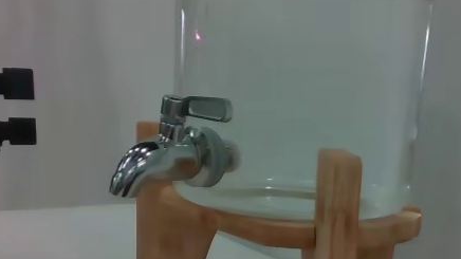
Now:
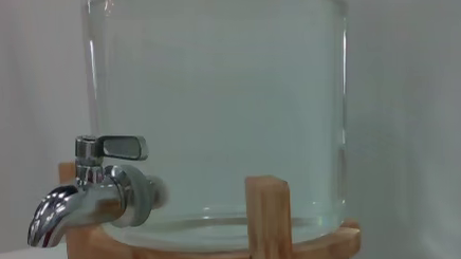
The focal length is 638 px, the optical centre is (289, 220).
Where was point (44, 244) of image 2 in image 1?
[123, 195]
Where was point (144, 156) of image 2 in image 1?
[227, 119]
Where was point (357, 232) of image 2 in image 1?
[419, 216]
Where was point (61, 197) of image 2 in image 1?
[143, 152]
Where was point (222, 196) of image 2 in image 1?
[293, 166]
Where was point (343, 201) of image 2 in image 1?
[407, 186]
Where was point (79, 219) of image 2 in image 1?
[157, 174]
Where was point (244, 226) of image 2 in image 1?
[309, 199]
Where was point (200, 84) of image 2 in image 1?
[284, 55]
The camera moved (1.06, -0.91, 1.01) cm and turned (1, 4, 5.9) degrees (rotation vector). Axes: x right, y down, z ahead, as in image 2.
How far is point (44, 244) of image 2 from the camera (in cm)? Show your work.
Same point in image 1: (123, 195)
Lens distortion: small
Without the rotation = (123, 195) rotated by (-1, -4, -5.9) degrees = (73, 226)
Disparity in x = 73 - 44 = 29 px
Pixels from centre = 73 - 289 = -216 px
Depth = (focal length * move right - pixels from centre * move ahead) / disparity = (638 * 1.06 - (-216) * 1.01) / 29 = (676.28 - (-218.16)) / 29 = 894.44 / 29 = 30.8 cm
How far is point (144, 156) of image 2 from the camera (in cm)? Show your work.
Same point in image 1: (227, 119)
Lens distortion: small
Without the rotation = (227, 119) rotated by (-1, -4, -5.9) degrees = (172, 139)
Disparity in x = 172 - 144 = 28 px
Pixels from centre = 172 - 289 = -117 px
Depth = (focal length * move right - pixels from centre * move ahead) / disparity = (638 * 1.06 - (-117) * 1.01) / 28 = (676.28 - (-118.17)) / 28 = 794.45 / 28 = 28.4 cm
